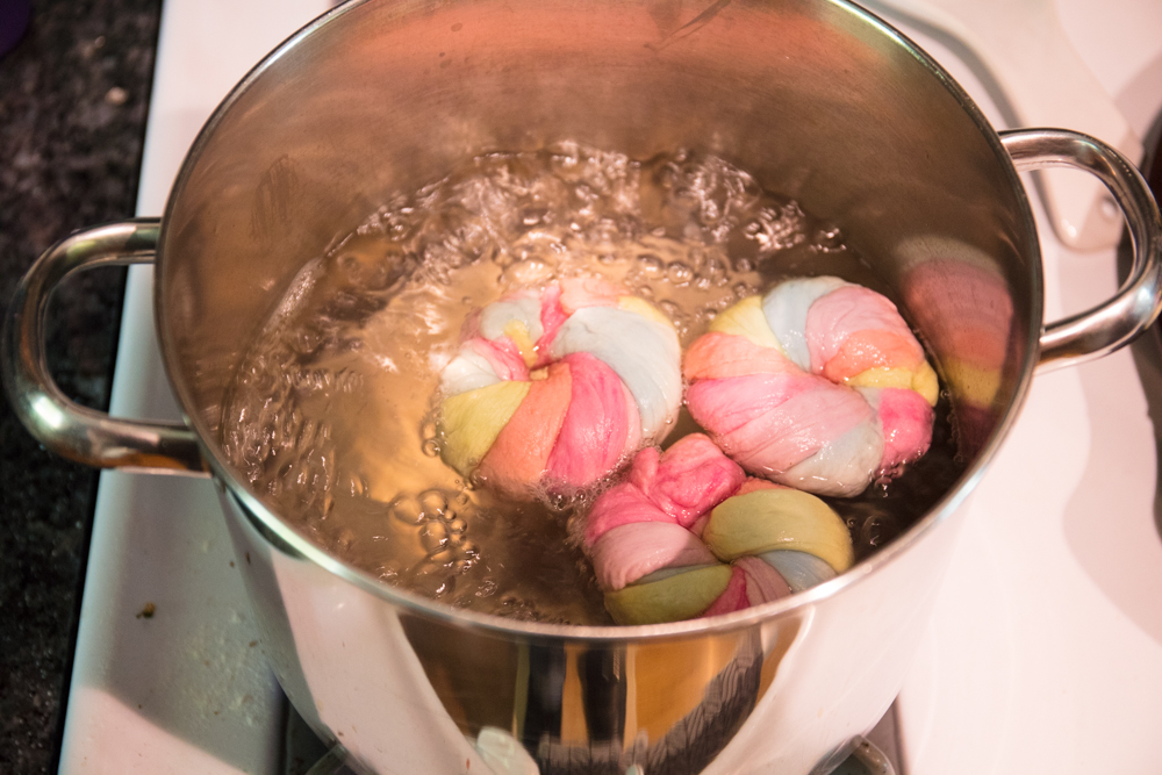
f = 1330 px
length (the rainbow bagel at pixel 708,538) - 8.7 centimeters.
breadth of the pink bagel at pixel 815,386 - 9.3 centimeters.
